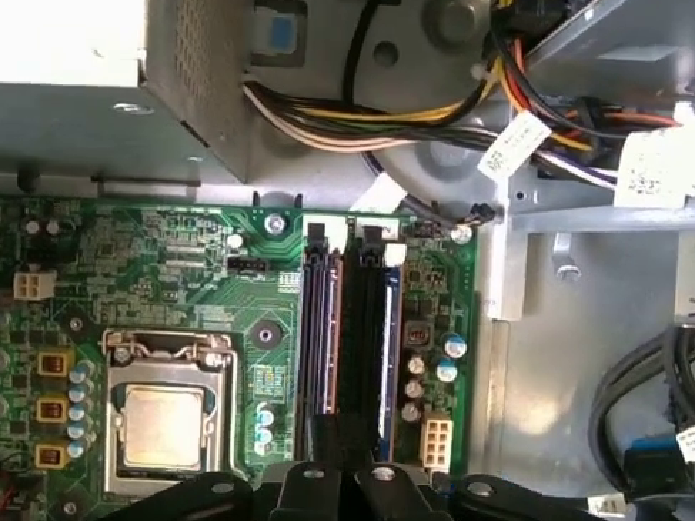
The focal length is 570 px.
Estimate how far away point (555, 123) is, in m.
0.192
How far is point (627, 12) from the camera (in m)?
0.132
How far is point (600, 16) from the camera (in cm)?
13.8
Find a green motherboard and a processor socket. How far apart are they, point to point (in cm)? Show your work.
Green motherboard: pixel (10, 323), depth: about 22.2 cm
Processor socket: pixel (169, 383), depth: about 21.9 cm
Difference in the image plane: about 6.8 cm
Depth difference = 22.2 - 21.9 = 0.3 cm
Total distance = sqrt(difference in the image plane^2 + depth difference^2) = sqrt(6.8^2 + 0.3^2) = 6.8 cm
